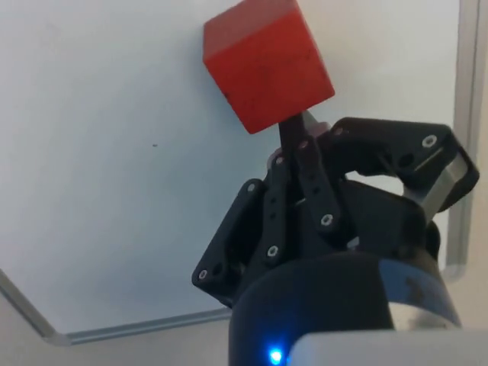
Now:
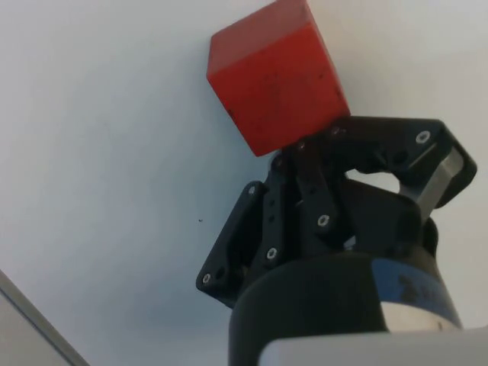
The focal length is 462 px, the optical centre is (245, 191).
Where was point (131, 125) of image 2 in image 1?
[81, 29]
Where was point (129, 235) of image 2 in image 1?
[80, 161]
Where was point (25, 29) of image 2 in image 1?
out of view
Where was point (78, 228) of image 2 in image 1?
[25, 152]
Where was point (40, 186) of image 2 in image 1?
out of view
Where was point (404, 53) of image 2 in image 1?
out of view
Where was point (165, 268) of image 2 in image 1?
[120, 201]
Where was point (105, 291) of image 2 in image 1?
[56, 227]
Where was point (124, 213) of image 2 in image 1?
[75, 136]
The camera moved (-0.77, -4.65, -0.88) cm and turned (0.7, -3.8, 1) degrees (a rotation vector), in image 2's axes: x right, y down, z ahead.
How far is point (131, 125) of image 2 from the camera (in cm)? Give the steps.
In image 1: (81, 29)
Lens distortion: small
Corrected for the turn = (81, 29) rotated by (-0.7, 3.8, -1) degrees = (113, 41)
Parallax in y = 41 − 125 = -84 px
Pixels from centre = 41 − 191 = -150 px
Depth = (focal length × move down − pixels from centre × move ahead) / parallax = (462 × (-4.65) − (-150) × (-0.88)) / (-84) = (-2148.3 − 132) / (-84) = -2280.3 / (-84) = 27.1 cm
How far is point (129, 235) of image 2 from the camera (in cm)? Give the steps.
In image 1: (80, 161)
Lens distortion: small
Corrected for the turn = (80, 161) rotated by (-0.7, 3.8, -1) degrees = (113, 170)
Parallax in y = 170 − 235 = -65 px
Pixels from centre = 170 − 191 = -21 px
Depth = (focal length × move down − pixels from centre × move ahead) / parallax = (462 × (-4.65) − (-21) × (-0.88)) / (-65) = (-2148.3 − 18.48) / (-65) = -2166.78 / (-65) = 33.3 cm
